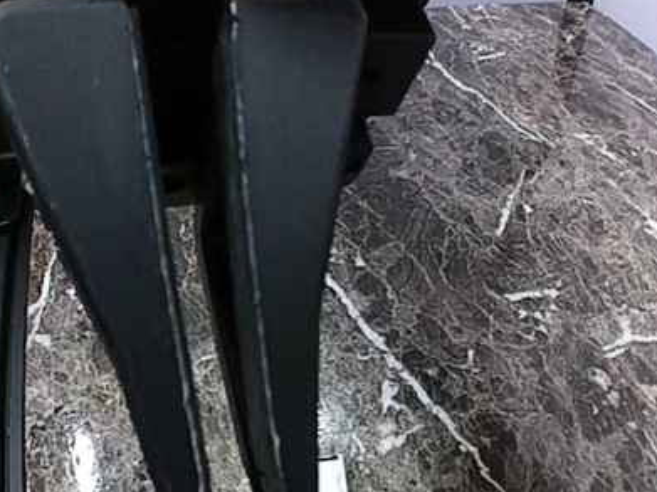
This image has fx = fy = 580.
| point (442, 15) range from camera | 25.2 in |
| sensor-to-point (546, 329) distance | 13.2 in |
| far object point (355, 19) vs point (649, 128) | point (649, 128) |
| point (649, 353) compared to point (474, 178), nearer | point (649, 353) |
